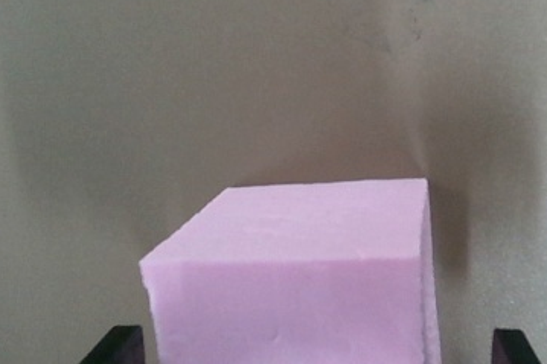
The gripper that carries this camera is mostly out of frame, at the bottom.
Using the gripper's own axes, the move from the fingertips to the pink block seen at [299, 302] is 0.0 in to the left, 1.3 in up and 1.7 in back.
